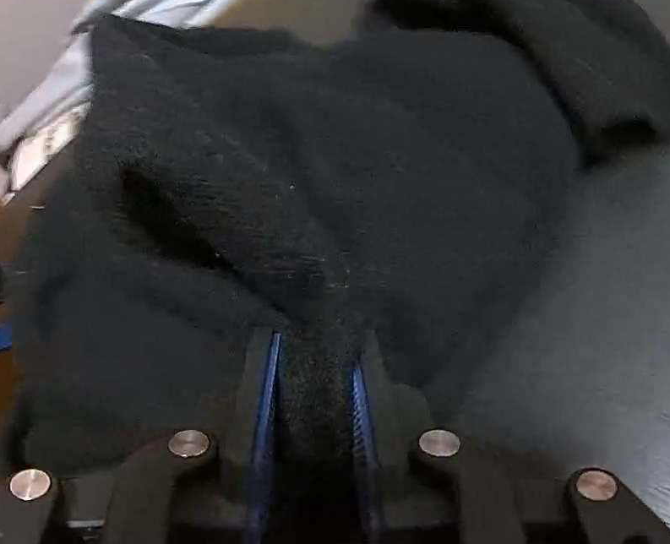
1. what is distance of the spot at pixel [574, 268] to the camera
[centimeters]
Maybe 17.7 centimeters.
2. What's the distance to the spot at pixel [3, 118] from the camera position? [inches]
The spot at pixel [3, 118] sits about 39.5 inches away.
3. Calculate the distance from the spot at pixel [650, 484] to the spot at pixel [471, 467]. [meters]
About 0.102 meters.
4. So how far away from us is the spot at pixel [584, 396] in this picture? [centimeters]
Its depth is about 15.6 centimeters.
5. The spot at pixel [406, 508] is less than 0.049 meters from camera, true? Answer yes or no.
No.
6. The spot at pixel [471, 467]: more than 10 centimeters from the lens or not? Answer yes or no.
No.
